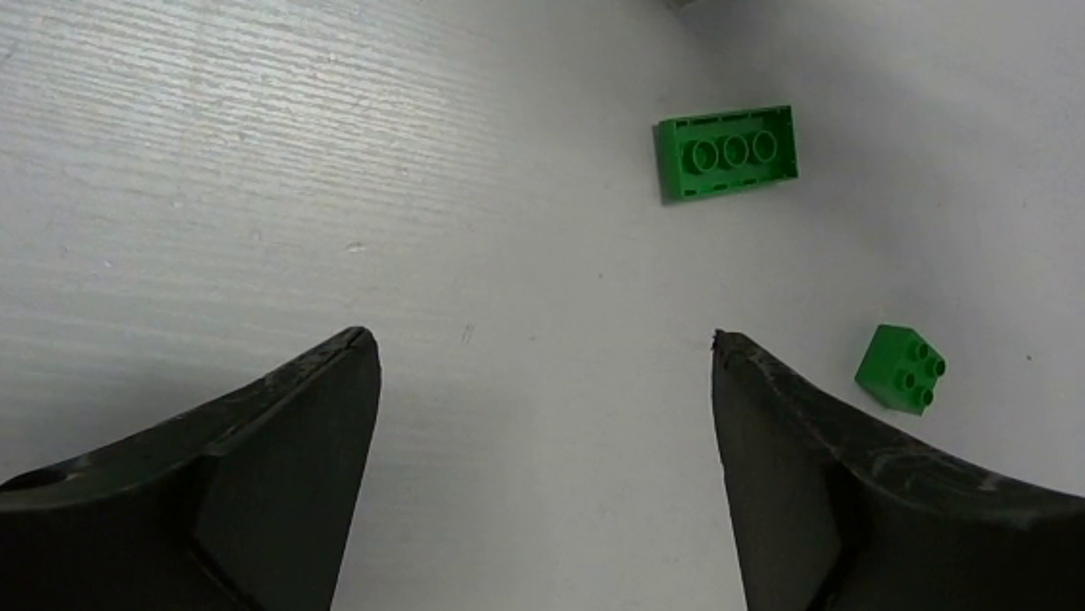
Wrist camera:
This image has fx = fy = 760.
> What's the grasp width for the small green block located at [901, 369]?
1.5 inches
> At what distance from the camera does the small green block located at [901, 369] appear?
13.9 inches
